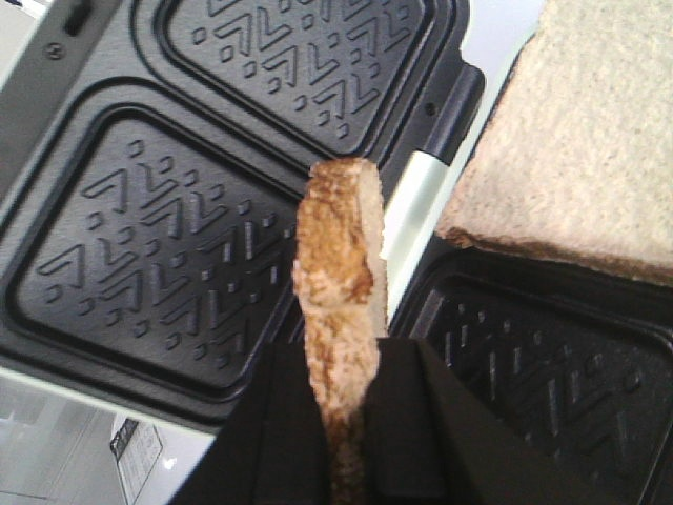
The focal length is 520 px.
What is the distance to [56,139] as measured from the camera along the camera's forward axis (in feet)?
0.661

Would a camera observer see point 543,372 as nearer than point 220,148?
Yes

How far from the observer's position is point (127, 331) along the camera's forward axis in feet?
0.724

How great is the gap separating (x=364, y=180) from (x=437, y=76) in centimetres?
19.3

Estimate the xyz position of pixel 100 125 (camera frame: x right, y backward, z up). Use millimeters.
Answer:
(-93, -209, 46)

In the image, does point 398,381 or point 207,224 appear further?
point 207,224

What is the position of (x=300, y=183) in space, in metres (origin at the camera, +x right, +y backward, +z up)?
(-0.016, -0.246, 0.027)

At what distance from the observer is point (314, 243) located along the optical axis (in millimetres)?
87

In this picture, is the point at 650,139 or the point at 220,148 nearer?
the point at 650,139

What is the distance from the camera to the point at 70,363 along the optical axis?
0.692 feet

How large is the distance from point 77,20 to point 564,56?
192mm

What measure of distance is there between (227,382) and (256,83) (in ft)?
0.450

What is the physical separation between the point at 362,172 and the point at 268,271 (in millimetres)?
155

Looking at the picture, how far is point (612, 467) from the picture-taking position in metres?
0.151

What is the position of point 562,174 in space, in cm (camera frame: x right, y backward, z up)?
(8.2, -18.6, 2.4)

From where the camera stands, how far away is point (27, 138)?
0.641 feet

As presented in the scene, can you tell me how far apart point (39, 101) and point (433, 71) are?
0.180m

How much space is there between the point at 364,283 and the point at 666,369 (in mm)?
115

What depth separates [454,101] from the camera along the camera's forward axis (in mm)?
270

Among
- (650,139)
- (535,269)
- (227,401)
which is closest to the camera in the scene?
(650,139)

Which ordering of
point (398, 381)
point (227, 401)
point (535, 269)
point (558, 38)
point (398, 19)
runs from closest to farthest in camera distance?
point (398, 381) < point (535, 269) < point (558, 38) < point (227, 401) < point (398, 19)

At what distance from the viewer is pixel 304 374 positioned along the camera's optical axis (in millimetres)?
100

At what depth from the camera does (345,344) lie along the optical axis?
90 millimetres
